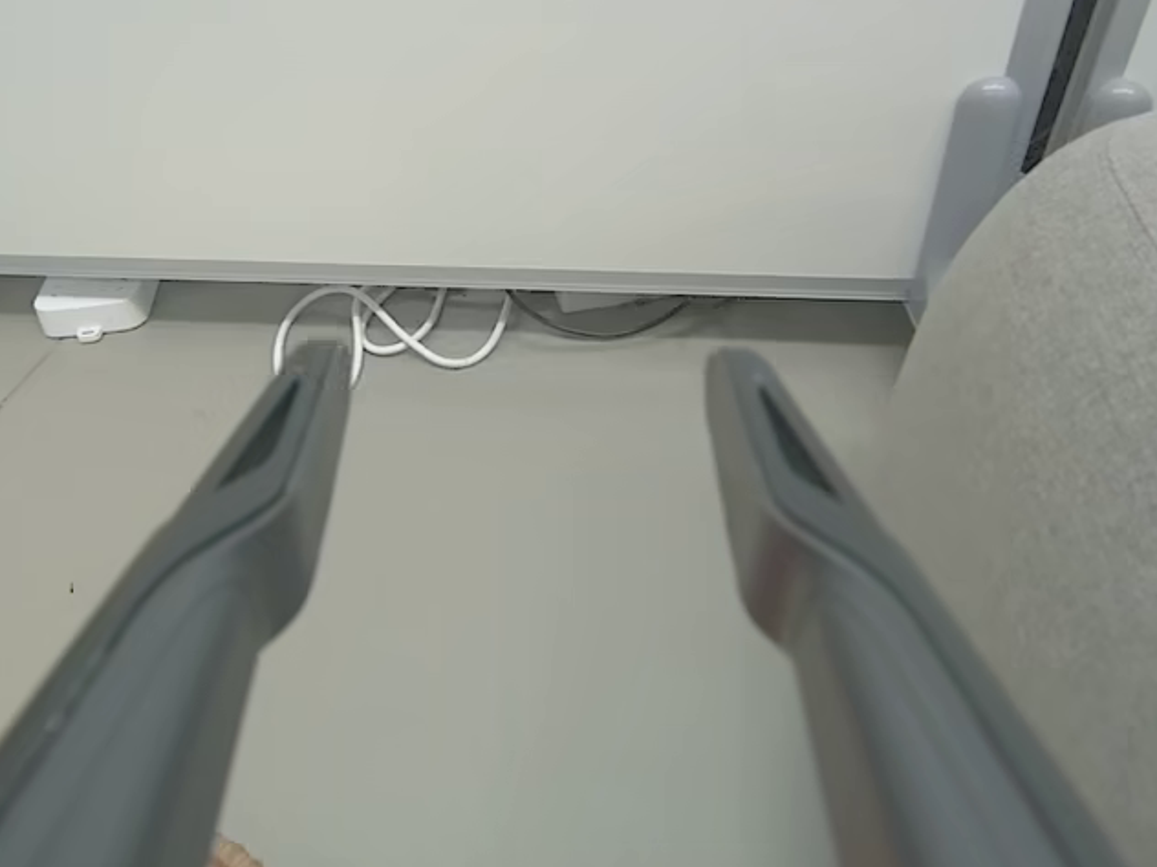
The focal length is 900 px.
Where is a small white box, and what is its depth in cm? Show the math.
Location: (90, 310)
Endpoints: (35, 310), (149, 310)
Apparent span = 149 − 35 = 114 px
Real span ≈ 9.8 cm
Distance from the camera = focal length × real span ÷ apparent span = 900 × 9.8 ÷ 114 = 77.4 cm
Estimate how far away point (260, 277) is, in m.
0.749
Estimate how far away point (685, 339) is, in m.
0.763
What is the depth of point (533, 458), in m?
0.664
